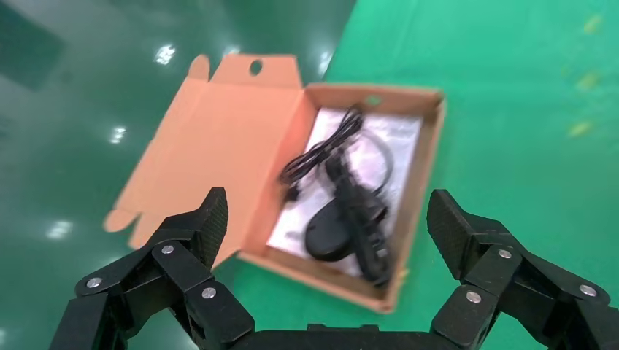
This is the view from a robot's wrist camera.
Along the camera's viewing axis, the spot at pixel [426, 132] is 374 millimetres out.
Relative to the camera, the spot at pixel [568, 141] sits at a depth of 329 millimetres.
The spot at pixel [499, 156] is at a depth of 347 millimetres.
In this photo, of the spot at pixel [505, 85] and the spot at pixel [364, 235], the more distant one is the spot at pixel [505, 85].
